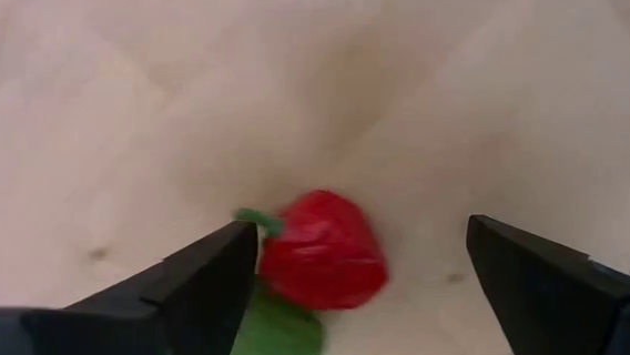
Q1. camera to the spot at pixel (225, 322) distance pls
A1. 8.7 centimeters.

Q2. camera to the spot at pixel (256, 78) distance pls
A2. 10.2 centimeters.

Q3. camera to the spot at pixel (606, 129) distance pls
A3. 10.1 centimeters.

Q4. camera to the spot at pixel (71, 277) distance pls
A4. 12.4 centimeters.

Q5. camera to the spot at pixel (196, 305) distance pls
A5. 7.3 centimeters.

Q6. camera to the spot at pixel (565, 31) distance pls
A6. 9.4 centimeters.

